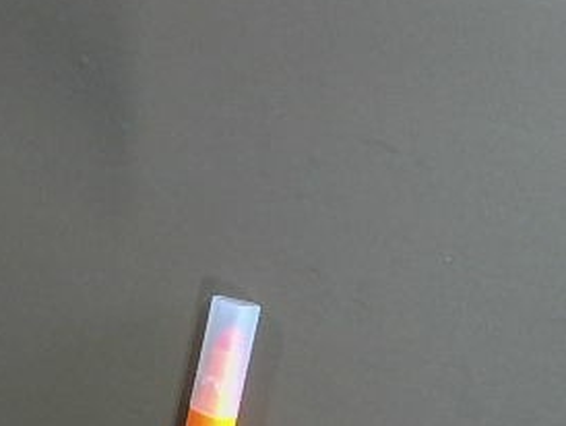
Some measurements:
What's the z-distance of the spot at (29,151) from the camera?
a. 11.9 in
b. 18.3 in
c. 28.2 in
a
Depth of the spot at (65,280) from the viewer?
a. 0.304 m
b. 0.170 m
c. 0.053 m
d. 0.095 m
a
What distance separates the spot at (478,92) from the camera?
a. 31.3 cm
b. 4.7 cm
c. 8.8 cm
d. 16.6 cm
a
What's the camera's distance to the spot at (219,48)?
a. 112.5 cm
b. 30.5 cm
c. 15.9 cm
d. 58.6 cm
b
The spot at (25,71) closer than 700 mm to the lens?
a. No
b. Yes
b
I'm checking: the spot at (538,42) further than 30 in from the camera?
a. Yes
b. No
b
